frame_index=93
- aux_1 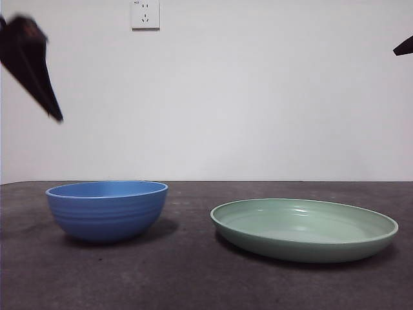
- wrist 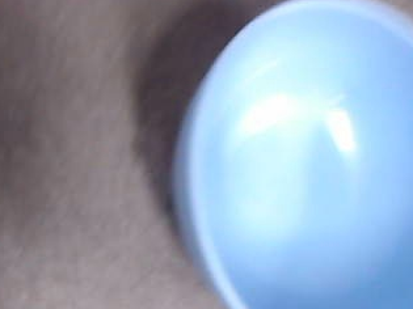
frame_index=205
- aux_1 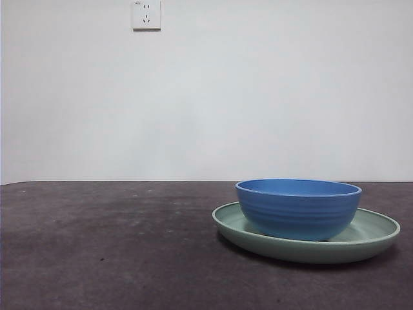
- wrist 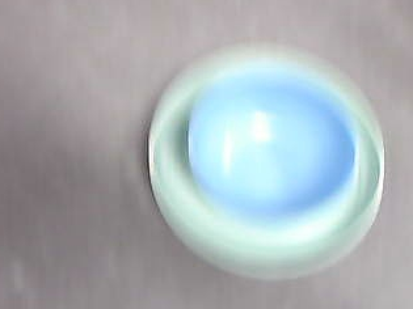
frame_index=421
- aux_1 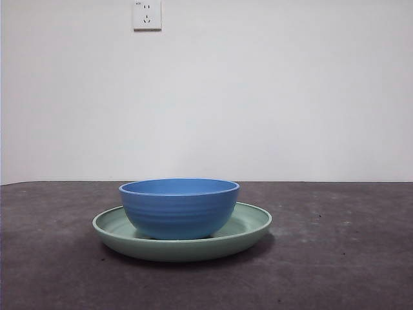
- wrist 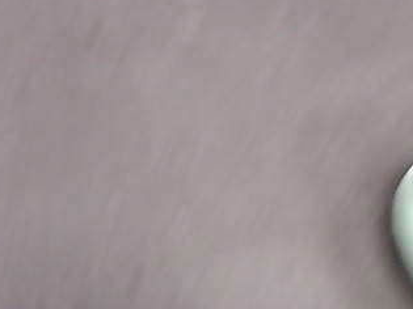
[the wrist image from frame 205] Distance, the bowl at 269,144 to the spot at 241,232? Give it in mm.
88 mm
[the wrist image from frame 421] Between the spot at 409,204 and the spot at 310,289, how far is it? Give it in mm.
78 mm
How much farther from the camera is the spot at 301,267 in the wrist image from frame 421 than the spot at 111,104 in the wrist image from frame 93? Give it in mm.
55 mm
